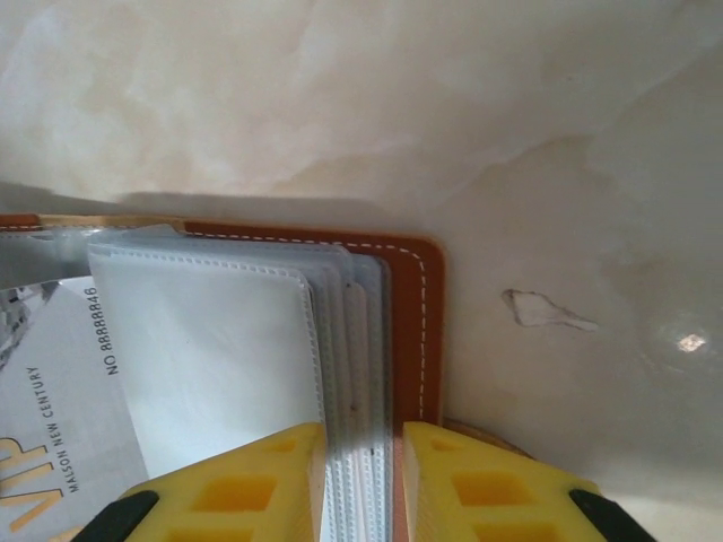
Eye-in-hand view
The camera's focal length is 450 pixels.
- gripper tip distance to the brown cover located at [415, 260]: 0.04 metres
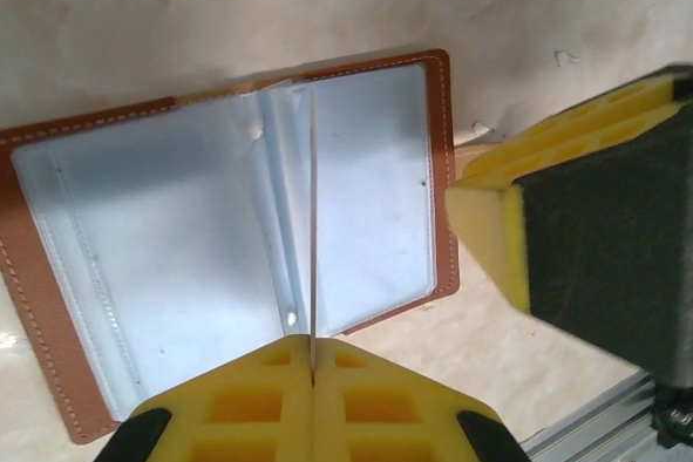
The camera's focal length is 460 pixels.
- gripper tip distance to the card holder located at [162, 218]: 0.08 metres
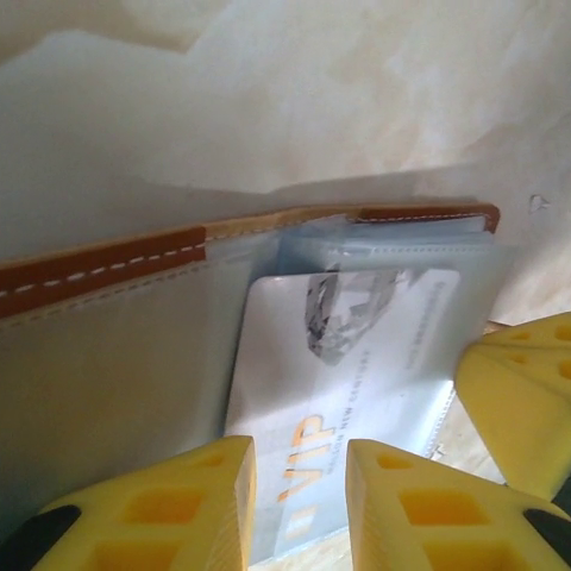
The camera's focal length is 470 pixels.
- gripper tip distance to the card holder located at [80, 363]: 0.05 metres
